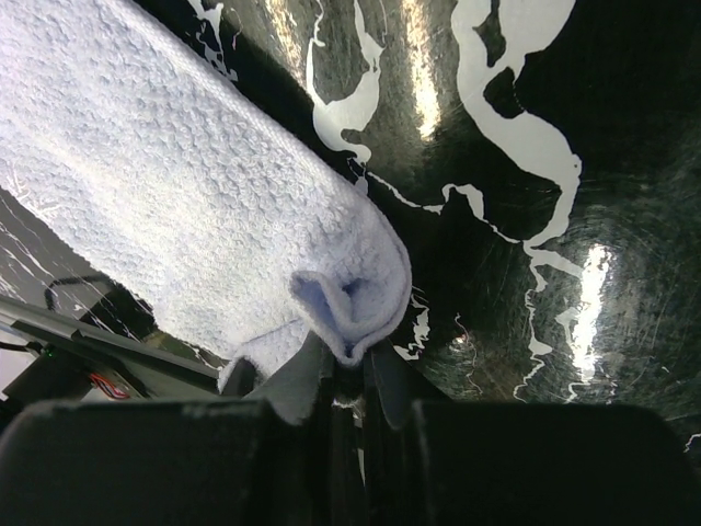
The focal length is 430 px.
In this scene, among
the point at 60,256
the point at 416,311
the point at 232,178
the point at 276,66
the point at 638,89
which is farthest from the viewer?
the point at 60,256

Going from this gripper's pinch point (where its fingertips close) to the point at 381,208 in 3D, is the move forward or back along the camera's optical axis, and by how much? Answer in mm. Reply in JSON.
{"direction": "back", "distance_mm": 25}

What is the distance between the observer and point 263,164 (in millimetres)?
123

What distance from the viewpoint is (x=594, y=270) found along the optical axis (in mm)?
107

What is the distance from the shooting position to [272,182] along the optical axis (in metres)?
0.126

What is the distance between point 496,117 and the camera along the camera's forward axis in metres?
0.091

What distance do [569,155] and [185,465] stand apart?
0.298ft

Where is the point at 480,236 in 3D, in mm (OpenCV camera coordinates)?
(34, -8, 116)

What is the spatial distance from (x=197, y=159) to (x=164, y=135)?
11 millimetres

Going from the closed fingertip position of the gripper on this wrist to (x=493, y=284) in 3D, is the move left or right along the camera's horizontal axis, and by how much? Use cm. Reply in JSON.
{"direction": "right", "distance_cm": 4.2}

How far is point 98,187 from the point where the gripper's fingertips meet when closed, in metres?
0.102

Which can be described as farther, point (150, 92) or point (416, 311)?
point (416, 311)

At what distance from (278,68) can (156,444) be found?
0.320 ft

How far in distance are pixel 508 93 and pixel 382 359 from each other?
6.4 centimetres

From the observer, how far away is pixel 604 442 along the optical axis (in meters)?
0.032

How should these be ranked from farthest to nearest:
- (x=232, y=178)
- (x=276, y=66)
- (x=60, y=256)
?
(x=60, y=256)
(x=232, y=178)
(x=276, y=66)

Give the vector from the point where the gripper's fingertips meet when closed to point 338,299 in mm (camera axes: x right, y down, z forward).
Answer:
(-3, -10, -21)

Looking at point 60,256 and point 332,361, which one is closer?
point 332,361

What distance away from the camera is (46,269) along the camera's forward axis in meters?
0.309

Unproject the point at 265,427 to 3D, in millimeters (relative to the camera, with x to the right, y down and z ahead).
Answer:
(-8, 15, 41)

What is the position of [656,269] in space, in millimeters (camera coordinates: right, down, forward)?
(71, 0, 99)

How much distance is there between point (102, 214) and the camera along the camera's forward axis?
0.532ft

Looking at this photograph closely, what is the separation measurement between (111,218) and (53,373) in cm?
36.3

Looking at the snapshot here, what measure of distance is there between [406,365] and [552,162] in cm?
5.5

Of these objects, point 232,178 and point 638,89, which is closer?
point 638,89

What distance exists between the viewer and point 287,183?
0.125m

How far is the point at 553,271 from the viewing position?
113 millimetres
